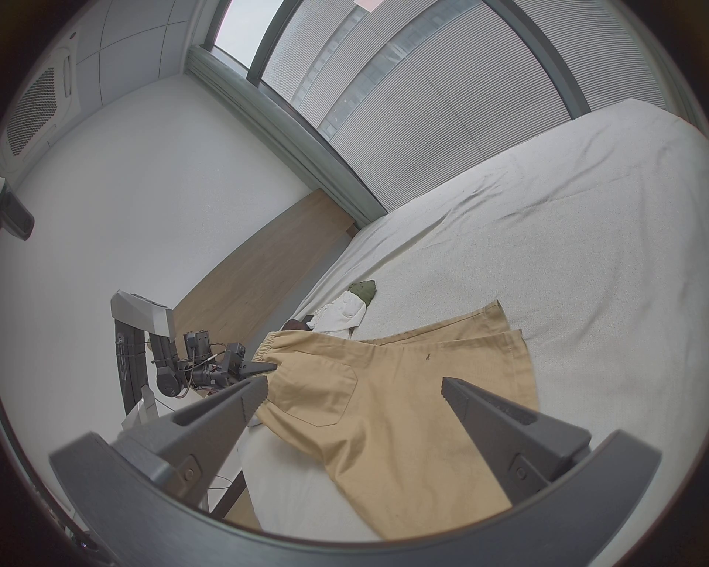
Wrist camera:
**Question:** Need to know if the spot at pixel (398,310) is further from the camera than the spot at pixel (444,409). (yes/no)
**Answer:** Yes

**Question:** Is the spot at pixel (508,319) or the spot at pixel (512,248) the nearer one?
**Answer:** spot at pixel (508,319)

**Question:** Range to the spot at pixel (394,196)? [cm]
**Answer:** 126.9

